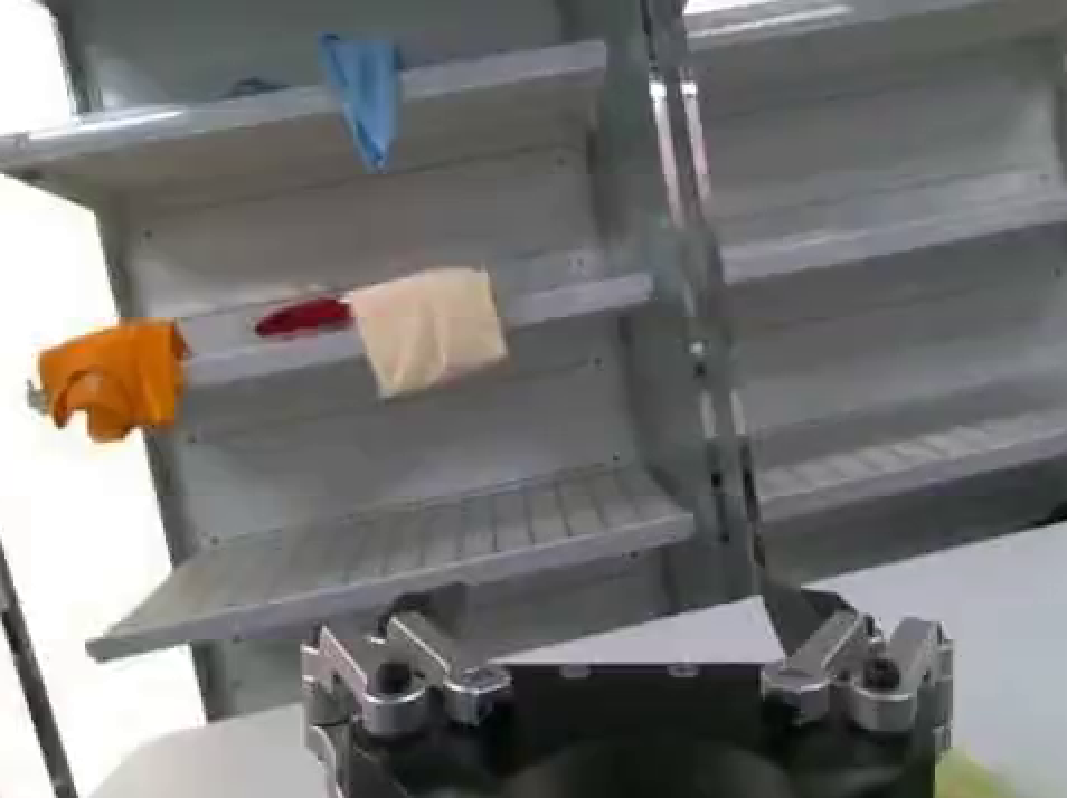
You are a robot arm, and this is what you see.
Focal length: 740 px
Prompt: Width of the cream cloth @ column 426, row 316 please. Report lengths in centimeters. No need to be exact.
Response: About 19 centimeters

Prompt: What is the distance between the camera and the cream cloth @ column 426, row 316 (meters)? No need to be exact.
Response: About 1.04 meters

